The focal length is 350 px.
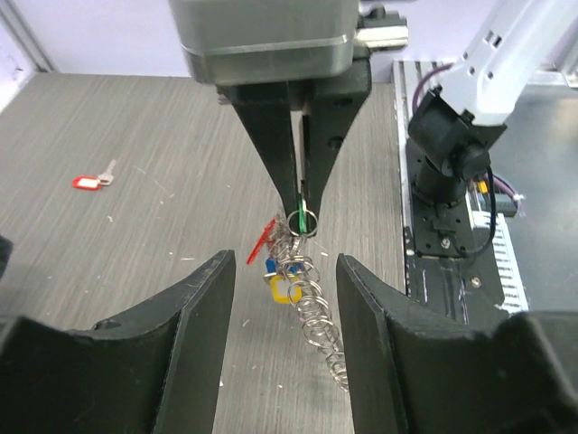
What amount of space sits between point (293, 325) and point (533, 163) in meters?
0.414

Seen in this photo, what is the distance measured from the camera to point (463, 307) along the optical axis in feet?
1.282

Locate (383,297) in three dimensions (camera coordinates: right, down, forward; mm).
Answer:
(25, 21, 93)

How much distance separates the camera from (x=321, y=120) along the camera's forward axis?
0.153 meters

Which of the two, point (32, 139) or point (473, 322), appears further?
point (32, 139)

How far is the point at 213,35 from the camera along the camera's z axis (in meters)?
0.079

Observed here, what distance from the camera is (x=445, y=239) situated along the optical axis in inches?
17.03

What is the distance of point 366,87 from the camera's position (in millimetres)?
131

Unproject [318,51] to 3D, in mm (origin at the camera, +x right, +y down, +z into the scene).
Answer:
(7, -40, 85)

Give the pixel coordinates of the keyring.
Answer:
[312,312]

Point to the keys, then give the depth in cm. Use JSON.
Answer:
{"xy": [287, 264], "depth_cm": 22.8}

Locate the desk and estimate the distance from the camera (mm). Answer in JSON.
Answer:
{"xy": [135, 117], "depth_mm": 613}

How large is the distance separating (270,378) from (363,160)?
32.6 centimetres

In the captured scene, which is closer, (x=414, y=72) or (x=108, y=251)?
(x=108, y=251)

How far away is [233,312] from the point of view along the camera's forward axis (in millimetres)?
404

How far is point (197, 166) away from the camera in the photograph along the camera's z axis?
0.538 metres

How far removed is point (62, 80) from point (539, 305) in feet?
2.843

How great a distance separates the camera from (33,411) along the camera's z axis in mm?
37

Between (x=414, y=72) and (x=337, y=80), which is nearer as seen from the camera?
(x=337, y=80)

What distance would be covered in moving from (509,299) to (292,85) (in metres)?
0.374
